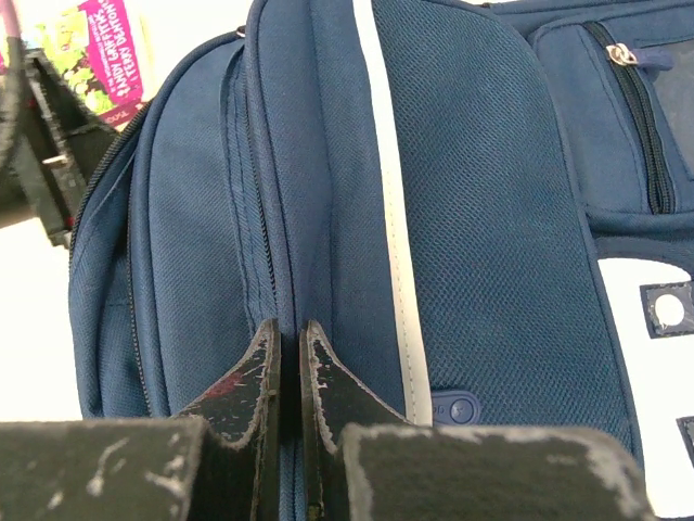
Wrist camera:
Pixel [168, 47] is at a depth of 45.6 centimetres.
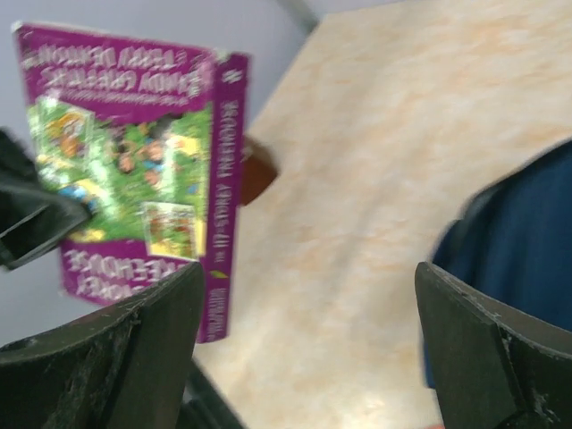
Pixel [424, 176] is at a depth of 46.6 centimetres.
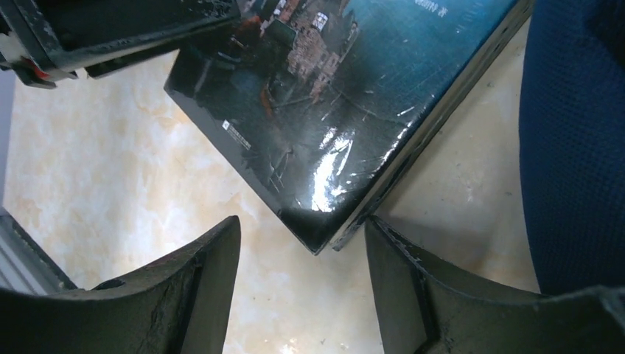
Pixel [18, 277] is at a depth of 38.8 centimetres.
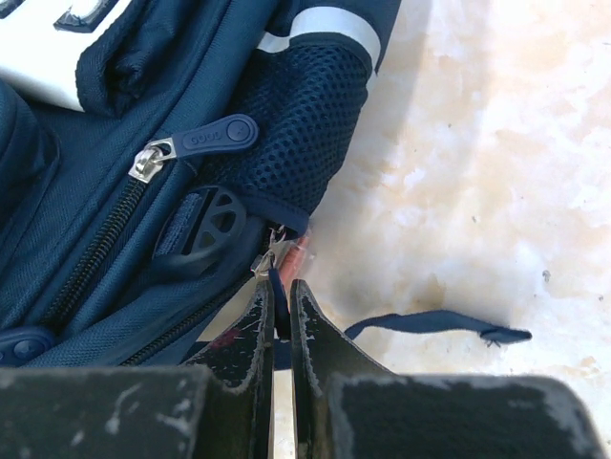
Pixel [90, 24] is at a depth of 17.4 centimetres.
